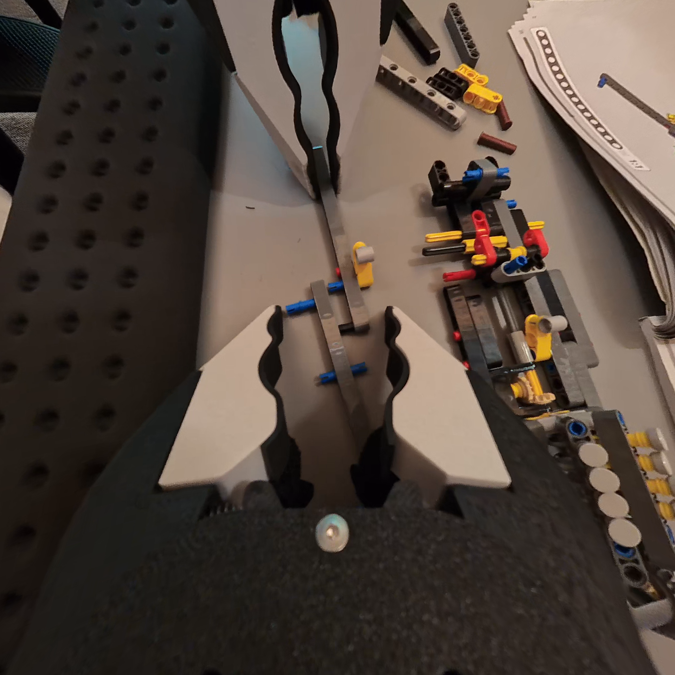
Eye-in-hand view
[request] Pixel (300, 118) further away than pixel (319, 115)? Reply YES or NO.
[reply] NO
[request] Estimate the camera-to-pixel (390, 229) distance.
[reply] about 6.6 inches
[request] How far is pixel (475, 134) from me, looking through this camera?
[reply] about 7.3 inches
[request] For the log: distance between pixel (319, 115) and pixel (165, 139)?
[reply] about 3.8 inches
